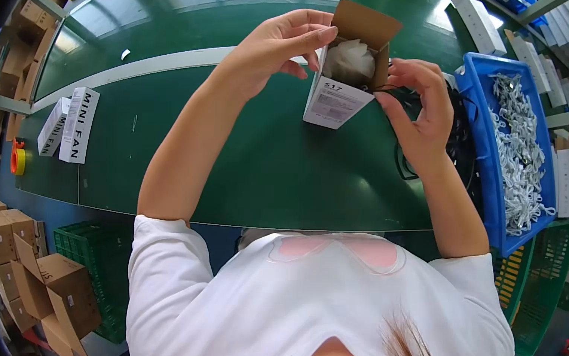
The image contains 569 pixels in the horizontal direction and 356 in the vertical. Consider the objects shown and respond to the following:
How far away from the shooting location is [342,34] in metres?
0.199

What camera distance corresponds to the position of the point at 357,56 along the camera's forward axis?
199mm

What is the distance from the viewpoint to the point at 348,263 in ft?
0.751

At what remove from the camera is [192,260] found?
0.817 feet

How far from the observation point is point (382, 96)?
0.658 ft

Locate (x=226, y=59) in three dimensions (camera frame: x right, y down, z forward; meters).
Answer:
(-0.061, -0.116, 0.202)

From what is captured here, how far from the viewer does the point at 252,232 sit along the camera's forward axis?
1.835ft

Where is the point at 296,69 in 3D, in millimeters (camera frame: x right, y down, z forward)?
(11, -129, 255)

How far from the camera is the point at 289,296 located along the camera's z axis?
0.668 feet

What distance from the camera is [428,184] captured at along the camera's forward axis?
25.4 centimetres

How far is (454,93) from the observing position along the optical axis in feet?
1.209

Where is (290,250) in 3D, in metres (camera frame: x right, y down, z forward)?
(0.006, 0.082, 0.252)

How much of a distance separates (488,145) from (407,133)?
11.01 inches
